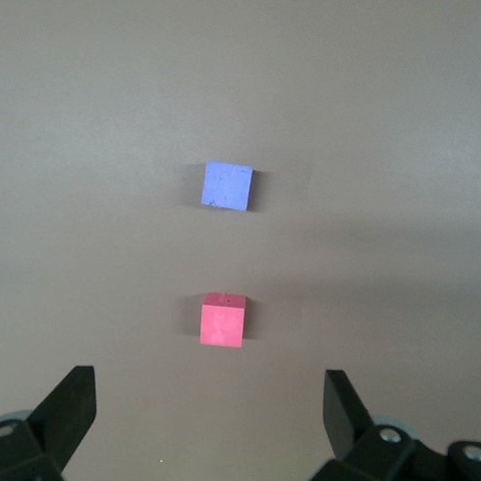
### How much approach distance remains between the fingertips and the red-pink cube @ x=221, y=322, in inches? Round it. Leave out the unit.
15

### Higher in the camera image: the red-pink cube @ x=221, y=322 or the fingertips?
the red-pink cube @ x=221, y=322

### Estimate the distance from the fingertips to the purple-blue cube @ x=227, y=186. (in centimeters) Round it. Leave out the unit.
38

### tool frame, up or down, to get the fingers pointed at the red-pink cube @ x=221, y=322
down

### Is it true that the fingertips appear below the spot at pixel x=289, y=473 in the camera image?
no

